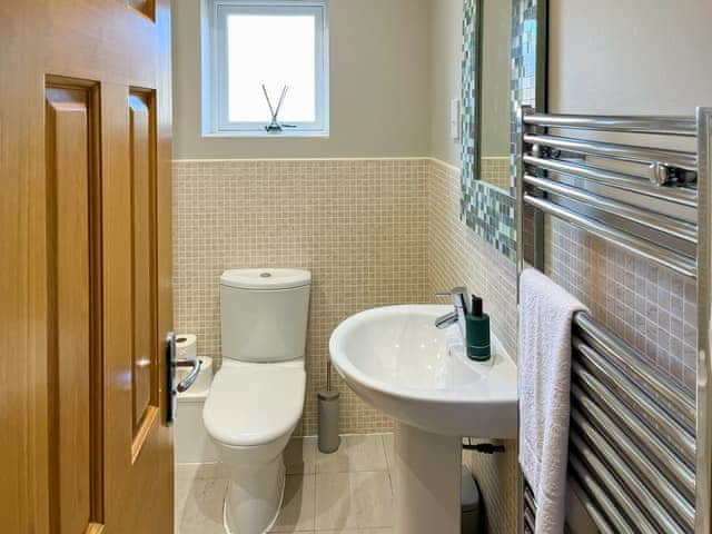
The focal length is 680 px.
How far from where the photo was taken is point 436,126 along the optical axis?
2818mm

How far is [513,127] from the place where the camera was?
160cm

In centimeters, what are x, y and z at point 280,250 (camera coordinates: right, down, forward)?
(-33, -7, 298)

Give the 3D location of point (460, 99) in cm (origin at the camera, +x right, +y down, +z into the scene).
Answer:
(36, -57, 234)

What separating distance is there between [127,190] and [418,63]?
2225 millimetres

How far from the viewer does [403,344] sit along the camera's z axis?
204cm

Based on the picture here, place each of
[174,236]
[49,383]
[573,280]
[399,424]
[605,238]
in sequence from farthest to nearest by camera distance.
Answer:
[174,236] → [399,424] → [573,280] → [605,238] → [49,383]

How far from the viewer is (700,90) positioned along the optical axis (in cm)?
83

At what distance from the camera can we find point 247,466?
7.62 ft

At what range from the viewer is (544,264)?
1434 millimetres

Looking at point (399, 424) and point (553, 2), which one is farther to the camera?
point (399, 424)

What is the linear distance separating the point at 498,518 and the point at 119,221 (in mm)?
1532

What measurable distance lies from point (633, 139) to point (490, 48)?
3.15 feet

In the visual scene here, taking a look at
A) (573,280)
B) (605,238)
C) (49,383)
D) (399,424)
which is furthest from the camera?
(399,424)

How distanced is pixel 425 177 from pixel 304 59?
81cm

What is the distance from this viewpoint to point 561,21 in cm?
134

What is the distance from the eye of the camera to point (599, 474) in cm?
92

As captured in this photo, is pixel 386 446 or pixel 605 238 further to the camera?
pixel 386 446

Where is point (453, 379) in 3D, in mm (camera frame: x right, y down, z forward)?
(257, 298, 1799)

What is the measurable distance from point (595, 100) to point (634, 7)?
18cm

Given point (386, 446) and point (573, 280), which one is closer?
point (573, 280)

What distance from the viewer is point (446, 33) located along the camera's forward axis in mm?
2574

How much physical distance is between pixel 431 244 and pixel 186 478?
4.64ft
